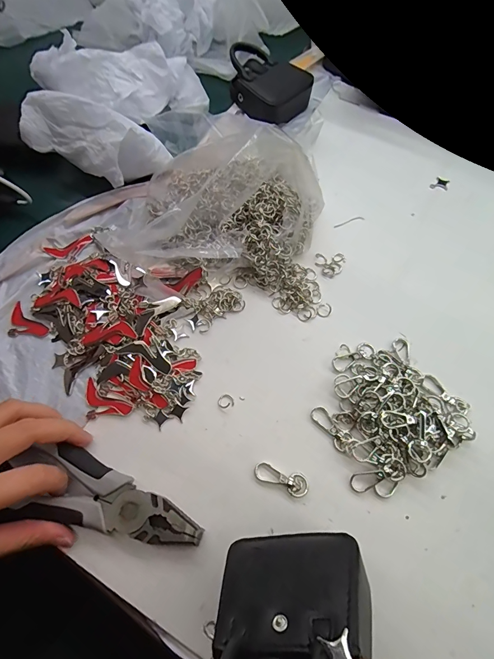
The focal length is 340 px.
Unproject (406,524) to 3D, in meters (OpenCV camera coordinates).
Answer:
(0.111, 0.136, 0.240)

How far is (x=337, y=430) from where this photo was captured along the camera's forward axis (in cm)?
26.4

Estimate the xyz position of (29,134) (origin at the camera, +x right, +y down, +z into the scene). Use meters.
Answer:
(-0.218, -0.195, 0.344)

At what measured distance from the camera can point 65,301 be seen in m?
0.31

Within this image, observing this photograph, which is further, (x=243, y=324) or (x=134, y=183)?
(x=134, y=183)

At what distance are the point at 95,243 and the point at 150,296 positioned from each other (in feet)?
0.29

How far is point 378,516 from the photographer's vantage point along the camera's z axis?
24.2 centimetres

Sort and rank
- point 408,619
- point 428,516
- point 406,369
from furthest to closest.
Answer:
1. point 406,369
2. point 428,516
3. point 408,619

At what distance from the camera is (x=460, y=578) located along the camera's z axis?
22.7 cm

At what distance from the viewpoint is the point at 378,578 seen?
0.742 ft

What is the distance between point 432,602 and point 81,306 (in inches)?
13.50

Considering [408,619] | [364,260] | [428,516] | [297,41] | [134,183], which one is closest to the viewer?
[408,619]

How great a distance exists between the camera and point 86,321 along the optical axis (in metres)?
0.30

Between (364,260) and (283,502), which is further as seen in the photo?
(364,260)

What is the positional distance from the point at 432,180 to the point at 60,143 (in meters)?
0.39

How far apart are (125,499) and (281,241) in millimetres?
236

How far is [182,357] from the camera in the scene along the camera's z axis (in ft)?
0.95

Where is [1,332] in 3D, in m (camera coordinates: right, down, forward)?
(-0.219, 0.002, 0.307)

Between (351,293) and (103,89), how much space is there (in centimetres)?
32.9

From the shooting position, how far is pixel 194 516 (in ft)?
0.80

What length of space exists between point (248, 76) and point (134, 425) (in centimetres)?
39.7

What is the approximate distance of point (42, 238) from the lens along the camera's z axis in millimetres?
342
